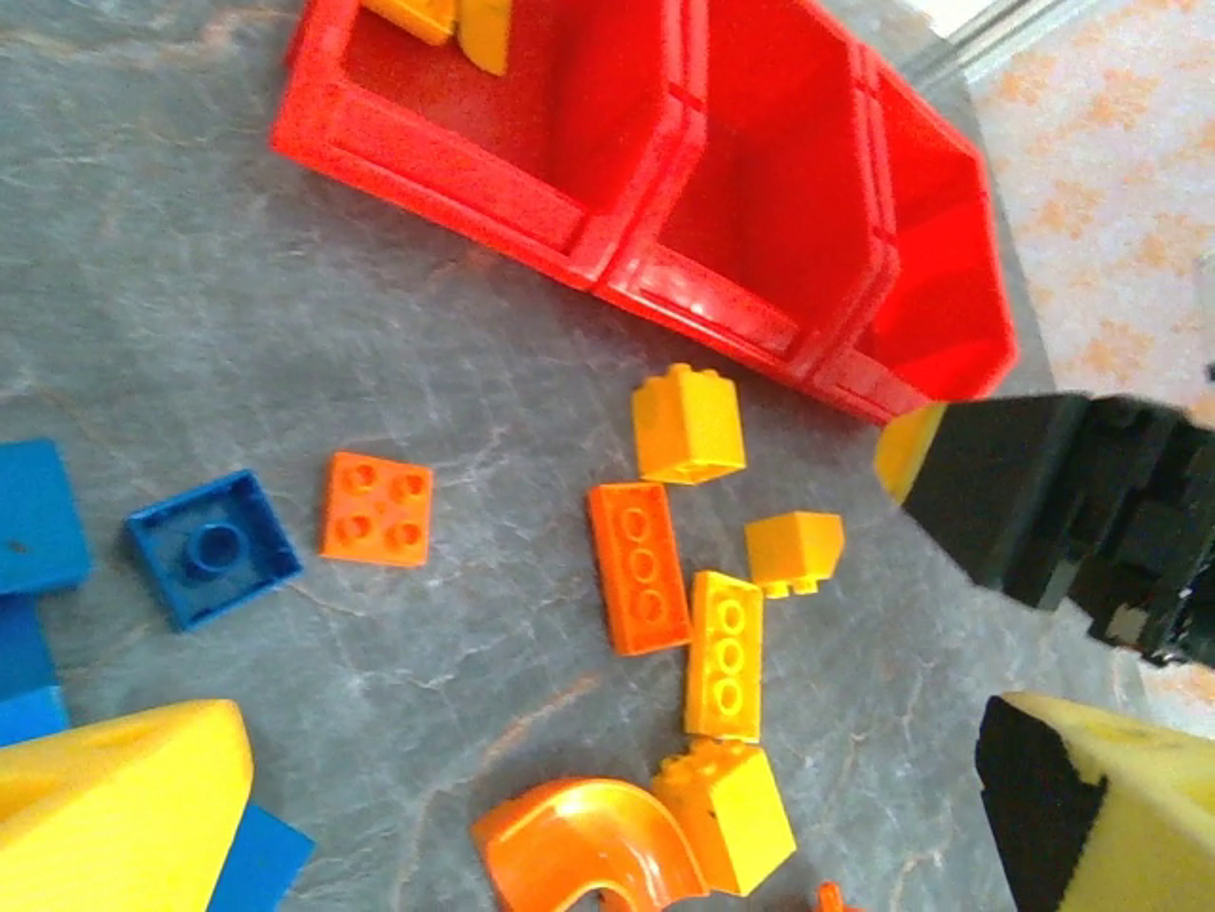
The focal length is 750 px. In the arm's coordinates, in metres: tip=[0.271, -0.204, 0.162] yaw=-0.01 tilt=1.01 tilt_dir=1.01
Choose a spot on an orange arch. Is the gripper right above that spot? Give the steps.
Orange arch: at (572, 844)
Where the gripper would land: (263, 736)
Error right in the image ≈ 0.097 m
Error up in the image ≈ -0.033 m
Image right, in the arm's axes = (cos(yaw), sin(yaw)) = (cos(-0.01), sin(-0.01)) = (1.000, -0.010)
Image up, in the arm's axes = (-sin(yaw), cos(yaw)) = (0.010, 1.000)
Move = error right * image right + error up * image up = 0.097 * (1.000, -0.010) + (-0.033) * (0.010, 1.000) = (0.097, -0.034) m
New position = tip + move = (0.271, -0.204) + (0.097, -0.034) = (0.368, -0.238) m
Distance to move = sqrt(0.097^2 + (-0.034)^2) = 0.103 m
Lined up (within 0.02 m)? 0.103 >= 0.02, so no
